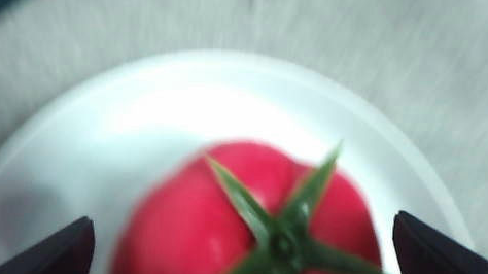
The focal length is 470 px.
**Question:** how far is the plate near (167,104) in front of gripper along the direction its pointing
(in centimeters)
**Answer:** About 8.1cm, forward only.

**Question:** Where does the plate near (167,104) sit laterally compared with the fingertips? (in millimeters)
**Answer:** Probably 34mm to the left.

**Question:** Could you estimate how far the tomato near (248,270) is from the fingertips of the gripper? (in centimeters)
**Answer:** 1.4cm in a straight line.

